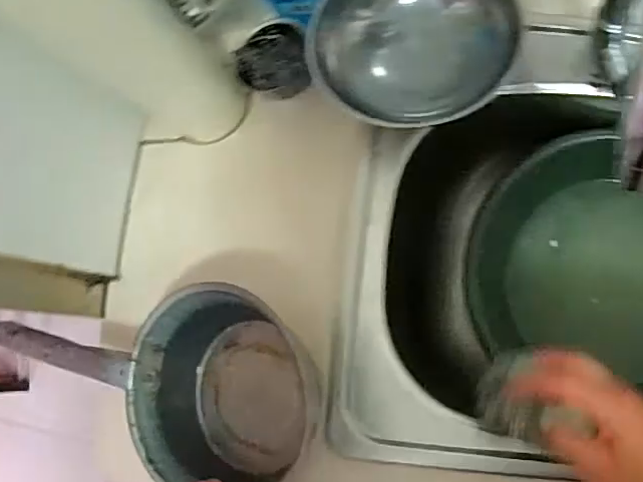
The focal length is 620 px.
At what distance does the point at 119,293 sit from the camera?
0.597m

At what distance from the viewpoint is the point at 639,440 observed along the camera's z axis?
0.335 meters

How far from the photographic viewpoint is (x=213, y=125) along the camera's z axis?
59.0 centimetres

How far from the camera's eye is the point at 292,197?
0.550m

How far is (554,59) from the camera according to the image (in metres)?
0.440

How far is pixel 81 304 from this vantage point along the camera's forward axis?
57.6 centimetres

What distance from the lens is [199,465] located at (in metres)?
0.496
